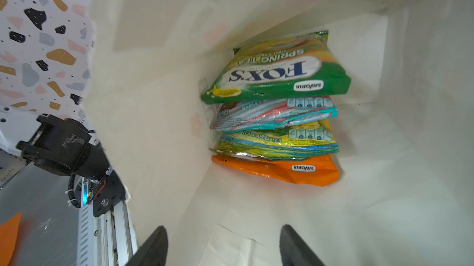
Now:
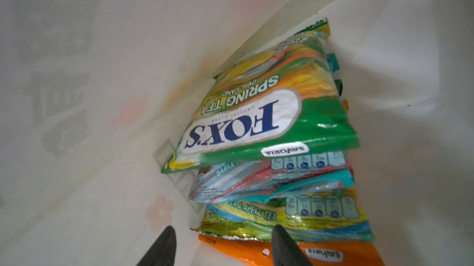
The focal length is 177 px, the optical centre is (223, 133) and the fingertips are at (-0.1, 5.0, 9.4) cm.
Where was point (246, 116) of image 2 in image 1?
[279, 68]
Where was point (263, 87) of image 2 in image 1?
[292, 54]
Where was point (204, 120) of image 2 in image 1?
[242, 67]
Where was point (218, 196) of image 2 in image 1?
[240, 124]
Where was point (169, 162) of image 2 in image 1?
[211, 90]
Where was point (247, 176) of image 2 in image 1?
[268, 110]
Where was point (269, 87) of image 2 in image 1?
[297, 54]
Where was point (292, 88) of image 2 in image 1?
[314, 56]
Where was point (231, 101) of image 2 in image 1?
[265, 59]
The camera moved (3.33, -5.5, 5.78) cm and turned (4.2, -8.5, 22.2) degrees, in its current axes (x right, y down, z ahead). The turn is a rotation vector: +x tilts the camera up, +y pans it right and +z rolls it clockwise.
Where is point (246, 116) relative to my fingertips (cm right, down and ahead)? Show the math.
Match in image 1: (279, 68)
Lens distortion: small, but non-square pixels can throw off triangulation
Depth ≈ 11.8 cm
Right of the camera = (x − centre x) × depth / focal length = (246 − 223) × 11.8 / 177 = 1.5 cm
Down from the camera = (y − centre y) × depth / focal length = (116 − 133) × 11.8 / 177 = -1.1 cm
From the fingertips = (right, down, depth) − fingertips = (1.5, -1.1, 11.8) − (-0.1, 5.0, 9.4) = (1.6, -6.1, 2.4) cm
Would closing now pinch that exact spot? no
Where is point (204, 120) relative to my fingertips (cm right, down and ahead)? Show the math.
Match in image 1: (242, 67)
Lens distortion: small, but non-square pixels can throw off triangulation
Depth ≈ 14.5 cm
Right of the camera = (x − centre x) × depth / focal length = (204 − 223) × 14.5 / 177 = -1.6 cm
Down from the camera = (y − centre y) × depth / focal length = (120 − 133) × 14.5 / 177 = -1.1 cm
From the fingertips = (right, down, depth) − fingertips = (-1.6, -1.1, 14.5) − (-0.1, 5.0, 9.4) = (-1.5, -6.1, 5.1) cm
Would closing now pinch that exact spot? no
